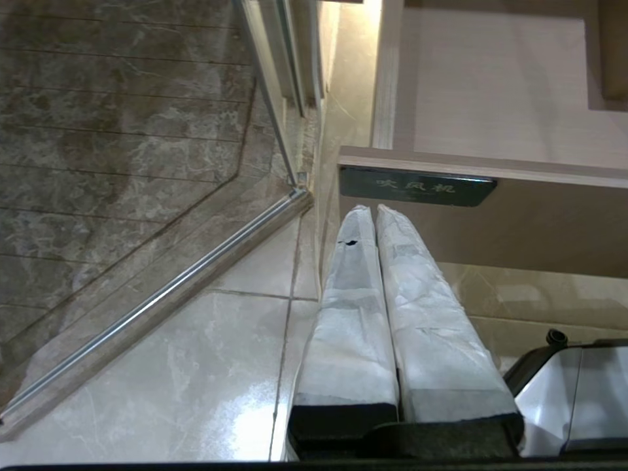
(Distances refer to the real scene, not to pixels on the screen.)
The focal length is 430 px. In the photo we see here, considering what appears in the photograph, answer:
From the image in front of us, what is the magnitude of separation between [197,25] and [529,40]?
0.58 metres

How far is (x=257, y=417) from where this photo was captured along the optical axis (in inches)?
24.60

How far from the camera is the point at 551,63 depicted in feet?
1.59

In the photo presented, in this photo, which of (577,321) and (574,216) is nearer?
(574,216)

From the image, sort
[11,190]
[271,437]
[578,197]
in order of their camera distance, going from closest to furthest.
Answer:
1. [578,197]
2. [271,437]
3. [11,190]

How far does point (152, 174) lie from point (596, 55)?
651mm

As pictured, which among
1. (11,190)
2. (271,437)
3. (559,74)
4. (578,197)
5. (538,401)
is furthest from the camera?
(11,190)

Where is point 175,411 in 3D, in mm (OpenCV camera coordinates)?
(-202, 258, 630)

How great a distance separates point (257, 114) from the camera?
728mm

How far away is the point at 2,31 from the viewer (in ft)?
2.68

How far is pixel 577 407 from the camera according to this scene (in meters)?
0.41

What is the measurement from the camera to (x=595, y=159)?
454 mm

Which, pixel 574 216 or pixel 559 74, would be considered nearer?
pixel 574 216

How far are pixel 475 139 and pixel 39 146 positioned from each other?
27.60 inches

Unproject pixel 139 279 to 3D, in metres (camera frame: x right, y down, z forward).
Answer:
(-0.268, 0.067, 0.670)

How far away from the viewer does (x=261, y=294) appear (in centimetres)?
67.3

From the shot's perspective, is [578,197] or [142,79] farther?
[142,79]

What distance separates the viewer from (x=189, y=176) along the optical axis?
2.350ft

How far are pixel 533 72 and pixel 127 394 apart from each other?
69.7cm

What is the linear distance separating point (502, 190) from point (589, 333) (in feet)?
1.71

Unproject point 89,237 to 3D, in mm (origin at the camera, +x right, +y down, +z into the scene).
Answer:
(-355, 4, 693)

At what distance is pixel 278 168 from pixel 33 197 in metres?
0.40

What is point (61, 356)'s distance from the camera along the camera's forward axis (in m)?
0.64
